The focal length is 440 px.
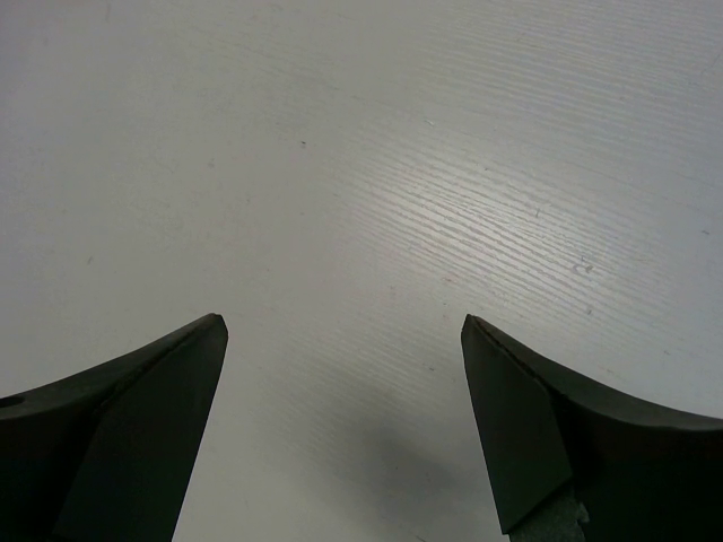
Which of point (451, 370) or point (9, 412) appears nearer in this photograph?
point (9, 412)

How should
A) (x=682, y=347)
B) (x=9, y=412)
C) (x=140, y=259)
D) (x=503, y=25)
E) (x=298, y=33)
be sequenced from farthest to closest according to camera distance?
(x=140, y=259), (x=298, y=33), (x=503, y=25), (x=682, y=347), (x=9, y=412)

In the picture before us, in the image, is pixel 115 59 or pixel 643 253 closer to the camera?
pixel 643 253

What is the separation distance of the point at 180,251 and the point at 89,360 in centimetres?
11.1

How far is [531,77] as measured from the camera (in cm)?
25.1

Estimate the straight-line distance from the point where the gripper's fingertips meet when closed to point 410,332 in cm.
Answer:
11.7

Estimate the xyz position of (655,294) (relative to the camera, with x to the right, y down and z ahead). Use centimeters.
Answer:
(15.2, 0.8, 22.6)

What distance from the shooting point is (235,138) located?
0.994 feet

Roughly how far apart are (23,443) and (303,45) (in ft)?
0.96

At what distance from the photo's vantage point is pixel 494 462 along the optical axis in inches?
4.61

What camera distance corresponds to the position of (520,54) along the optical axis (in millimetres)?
254

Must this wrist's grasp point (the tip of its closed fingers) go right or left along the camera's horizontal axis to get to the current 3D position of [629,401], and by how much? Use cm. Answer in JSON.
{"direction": "right", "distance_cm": 5.6}

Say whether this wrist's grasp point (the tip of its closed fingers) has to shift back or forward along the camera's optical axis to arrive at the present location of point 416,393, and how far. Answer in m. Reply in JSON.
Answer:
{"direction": "forward", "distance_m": 0.108}

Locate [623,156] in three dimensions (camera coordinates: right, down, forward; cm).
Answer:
(14.0, -6.5, 23.5)

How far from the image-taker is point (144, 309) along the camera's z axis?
1.033 feet

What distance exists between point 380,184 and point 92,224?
226 millimetres

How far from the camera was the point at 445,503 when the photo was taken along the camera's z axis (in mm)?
248

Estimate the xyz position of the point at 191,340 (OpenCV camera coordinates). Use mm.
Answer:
(-47, 17, 121)

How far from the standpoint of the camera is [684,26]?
231 millimetres

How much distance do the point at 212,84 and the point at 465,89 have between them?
17.7 cm

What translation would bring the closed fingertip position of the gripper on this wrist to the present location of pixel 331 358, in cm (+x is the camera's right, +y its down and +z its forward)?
(-1.2, 3.3, 12.4)

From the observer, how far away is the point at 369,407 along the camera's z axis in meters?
0.26

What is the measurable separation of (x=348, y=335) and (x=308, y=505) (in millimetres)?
107

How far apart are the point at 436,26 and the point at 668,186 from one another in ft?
0.53

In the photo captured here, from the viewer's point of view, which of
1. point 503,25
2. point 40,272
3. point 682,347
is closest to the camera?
point 682,347

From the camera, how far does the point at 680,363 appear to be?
22.1cm

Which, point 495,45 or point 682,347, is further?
point 495,45
